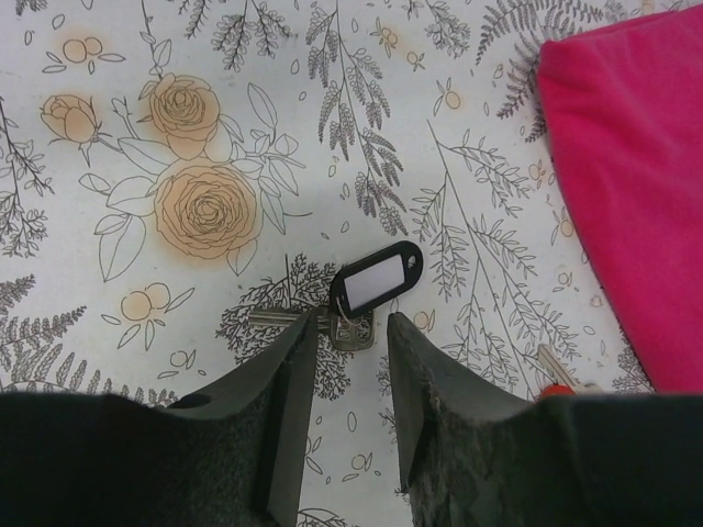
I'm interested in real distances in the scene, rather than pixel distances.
As the crow flies, point 162,356 to point 656,344 is 23.2 centimeters.
Measured in 3D, the distance from point 546,26 to point 171,138 is 20.4 centimeters.
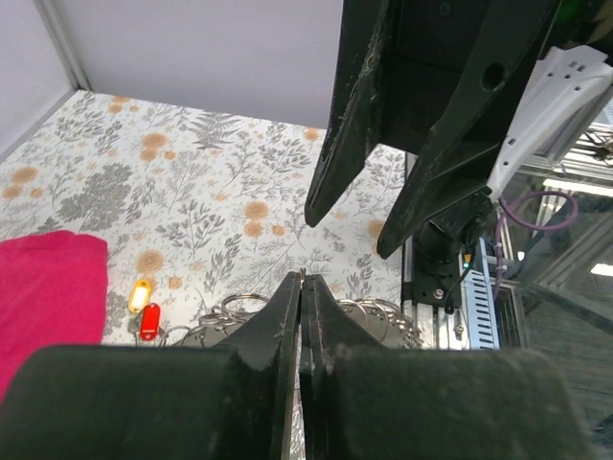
As the crow flies, point 213,143 to point 276,94 is 17.6 centimeters.
Measured in 3D, the distance from point 592,158 to point 410,89 is 79.7 centimeters.
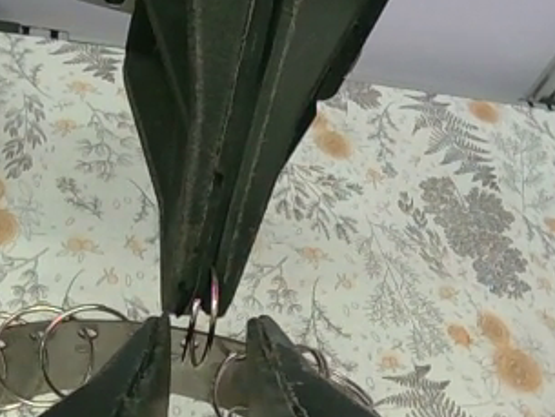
As the crow flies, point 255,326 to point 188,99 is 5.2 centimeters.
Measured in 3D, the distance from point 232,50 to point 383,90 is 71.7 centimeters.
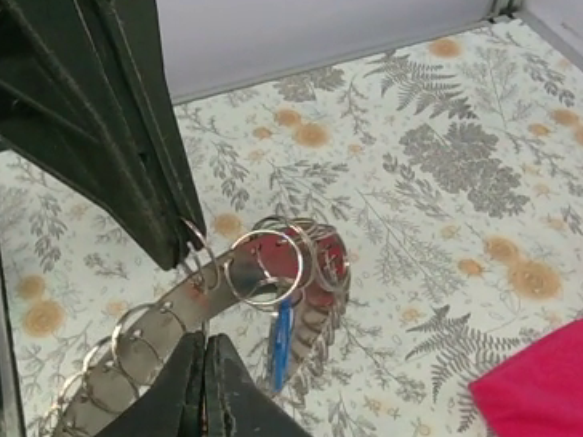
As the crow flies, point 122,263 to point 285,135 is 24.5 centimeters.
Measured in 3D, the distance from point 29,255 to point 574,103 is 62.7 centimeters.
